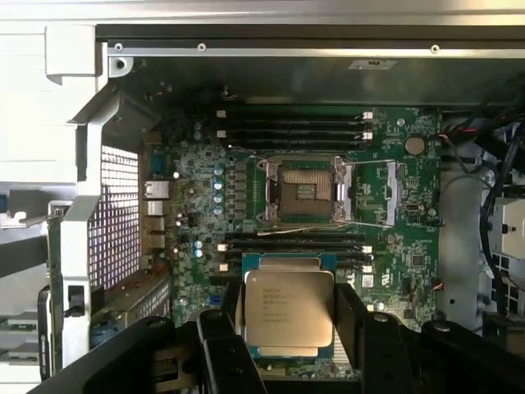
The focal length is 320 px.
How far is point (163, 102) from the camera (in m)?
0.304
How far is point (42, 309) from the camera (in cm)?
29.2
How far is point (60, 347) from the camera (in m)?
0.299
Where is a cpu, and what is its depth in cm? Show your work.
Location: (289, 309)
Edges: (287, 254), (287, 356)
Size in the image = 356 − 254 = 102 px
True size ≈ 4.2 cm
Distance from the camera = focal length × true size / size in the image = 320 × 4.2 / 102 = 13.2 cm
